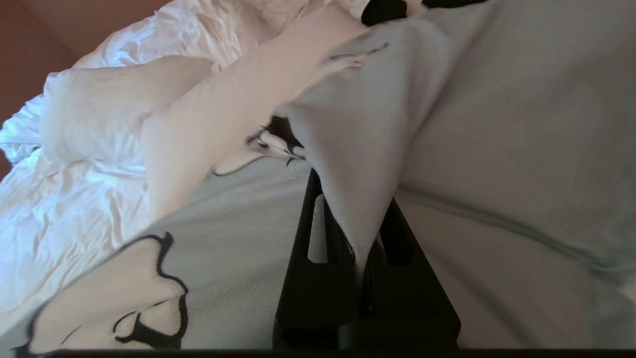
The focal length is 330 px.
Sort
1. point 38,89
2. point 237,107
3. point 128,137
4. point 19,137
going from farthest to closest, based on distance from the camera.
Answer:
point 38,89
point 19,137
point 128,137
point 237,107

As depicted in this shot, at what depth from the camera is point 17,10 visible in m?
2.349

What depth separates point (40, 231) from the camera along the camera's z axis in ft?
3.438

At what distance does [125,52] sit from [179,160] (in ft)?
3.125

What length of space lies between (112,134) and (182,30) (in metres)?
0.601

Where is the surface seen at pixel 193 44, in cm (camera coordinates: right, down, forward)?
(-45.3, -49.0, 120.3)

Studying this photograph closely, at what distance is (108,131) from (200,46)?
426 millimetres

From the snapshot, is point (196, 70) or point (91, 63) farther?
point (91, 63)

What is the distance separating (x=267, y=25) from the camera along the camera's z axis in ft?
3.749

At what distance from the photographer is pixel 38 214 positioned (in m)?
1.121

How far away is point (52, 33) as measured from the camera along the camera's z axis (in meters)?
2.530

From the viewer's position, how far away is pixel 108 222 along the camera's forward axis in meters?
0.962

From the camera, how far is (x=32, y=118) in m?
1.398

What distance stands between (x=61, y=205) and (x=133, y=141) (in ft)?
1.146

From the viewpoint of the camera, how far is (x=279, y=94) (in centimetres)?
76.0

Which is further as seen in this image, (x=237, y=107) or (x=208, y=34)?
(x=208, y=34)

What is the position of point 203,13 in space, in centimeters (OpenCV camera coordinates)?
(-43.4, -62.7, 125.4)

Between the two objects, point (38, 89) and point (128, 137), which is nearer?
point (128, 137)

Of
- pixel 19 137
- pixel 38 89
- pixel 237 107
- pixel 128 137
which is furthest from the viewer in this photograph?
pixel 38 89

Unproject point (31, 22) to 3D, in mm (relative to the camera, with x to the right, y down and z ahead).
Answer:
(-2089, -1142, 2417)

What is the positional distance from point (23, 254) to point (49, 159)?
1.413 ft

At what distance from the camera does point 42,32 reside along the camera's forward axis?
248.5 cm

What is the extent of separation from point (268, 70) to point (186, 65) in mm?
466
